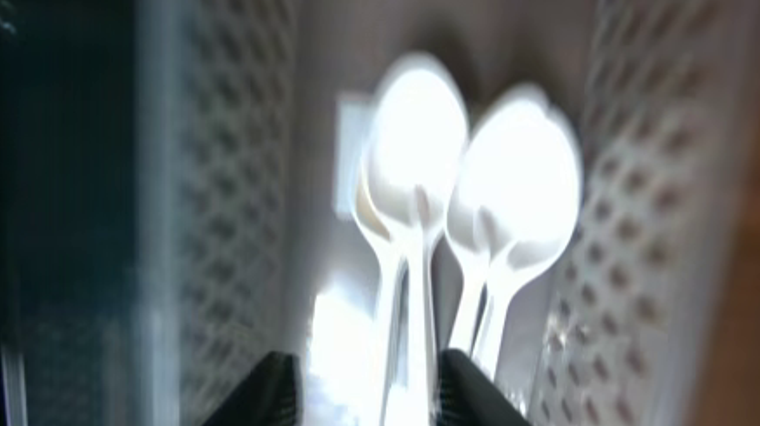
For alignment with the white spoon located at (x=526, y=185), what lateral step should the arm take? Right by 0.06 meters
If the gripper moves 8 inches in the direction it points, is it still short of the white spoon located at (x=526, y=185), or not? No
